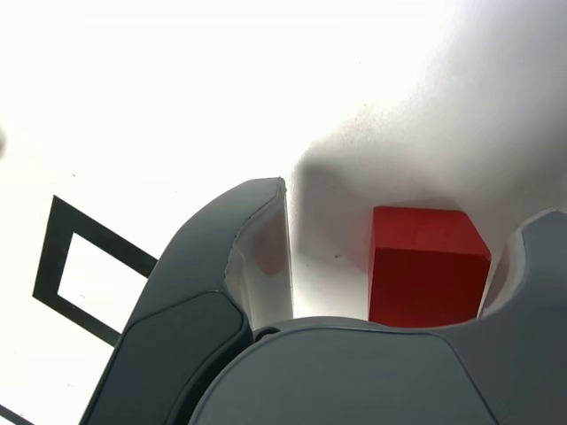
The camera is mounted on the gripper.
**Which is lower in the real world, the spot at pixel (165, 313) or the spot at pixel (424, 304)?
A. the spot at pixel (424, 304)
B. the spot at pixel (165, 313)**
A.

